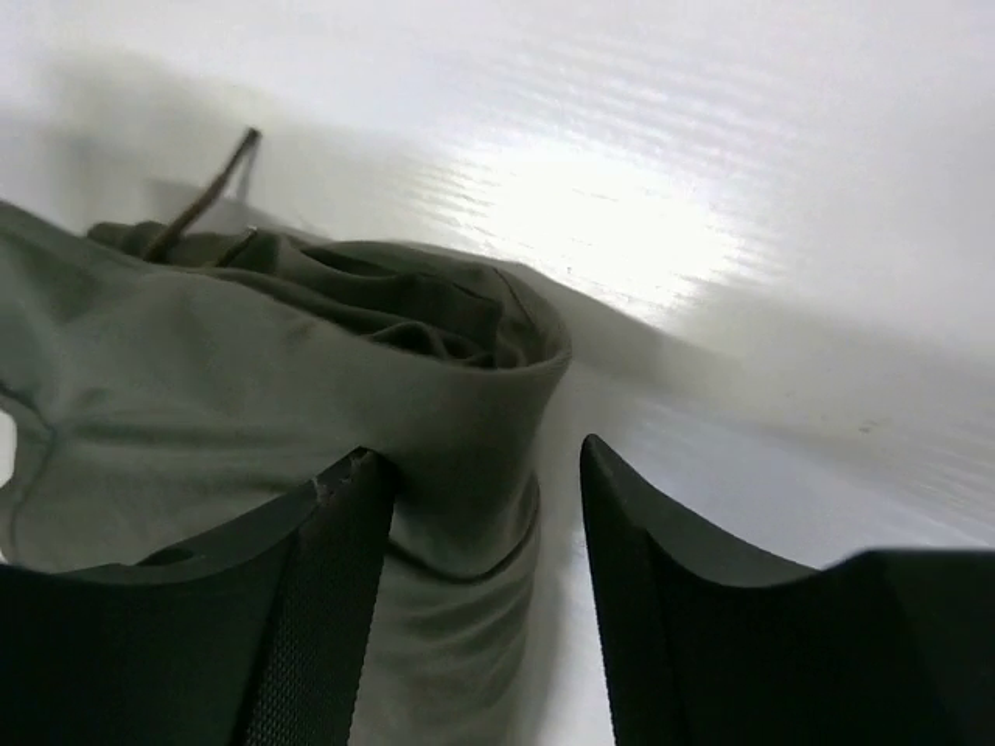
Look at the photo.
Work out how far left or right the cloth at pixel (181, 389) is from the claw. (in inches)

left by 3.5 inches

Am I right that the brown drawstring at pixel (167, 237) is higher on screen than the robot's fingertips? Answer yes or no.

yes

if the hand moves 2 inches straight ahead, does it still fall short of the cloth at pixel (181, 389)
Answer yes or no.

no

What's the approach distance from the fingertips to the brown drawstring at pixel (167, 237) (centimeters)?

9.4 centimeters

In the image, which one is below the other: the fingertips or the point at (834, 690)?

the point at (834, 690)

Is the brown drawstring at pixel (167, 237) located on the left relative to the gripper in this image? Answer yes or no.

yes

